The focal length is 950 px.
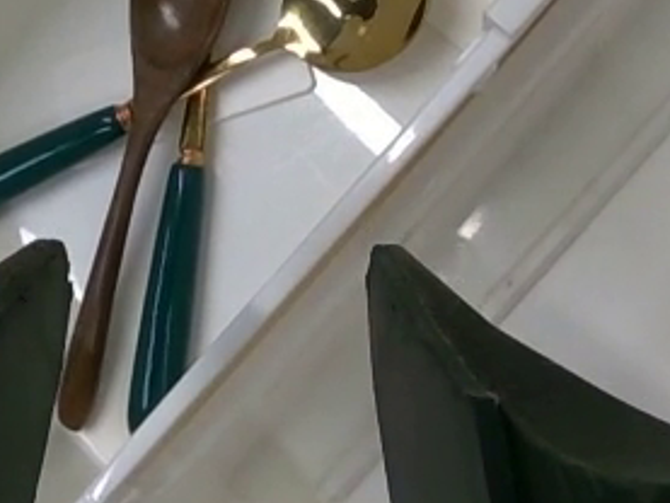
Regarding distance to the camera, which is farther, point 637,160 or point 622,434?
point 637,160

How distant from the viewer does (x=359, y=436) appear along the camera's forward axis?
274 millimetres

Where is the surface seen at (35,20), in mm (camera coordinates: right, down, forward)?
(-96, -74, 290)

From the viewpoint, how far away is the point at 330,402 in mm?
275

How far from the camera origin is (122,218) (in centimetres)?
27.3

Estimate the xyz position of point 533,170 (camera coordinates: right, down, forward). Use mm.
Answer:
(53, -22, 261)

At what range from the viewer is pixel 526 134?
0.853 feet

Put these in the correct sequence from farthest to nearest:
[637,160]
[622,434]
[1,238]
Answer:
[1,238] > [637,160] > [622,434]

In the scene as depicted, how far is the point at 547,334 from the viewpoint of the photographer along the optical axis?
0.863 feet

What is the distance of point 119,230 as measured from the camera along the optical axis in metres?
0.274

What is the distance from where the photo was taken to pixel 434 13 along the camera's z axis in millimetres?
266

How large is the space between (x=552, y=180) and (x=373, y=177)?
90 millimetres

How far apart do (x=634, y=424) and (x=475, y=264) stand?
182 mm

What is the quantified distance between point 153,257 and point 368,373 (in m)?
0.070

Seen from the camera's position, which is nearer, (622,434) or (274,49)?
(622,434)

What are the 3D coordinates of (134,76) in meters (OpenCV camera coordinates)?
(-0.059, -0.051, 0.271)

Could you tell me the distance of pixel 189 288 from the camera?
0.914 feet

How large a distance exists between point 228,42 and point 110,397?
11.4 centimetres

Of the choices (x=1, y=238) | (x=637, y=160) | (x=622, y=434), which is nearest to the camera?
(x=622, y=434)

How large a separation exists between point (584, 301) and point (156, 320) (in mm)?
119

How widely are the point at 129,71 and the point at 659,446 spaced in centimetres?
24.0

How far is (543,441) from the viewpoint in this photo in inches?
2.99
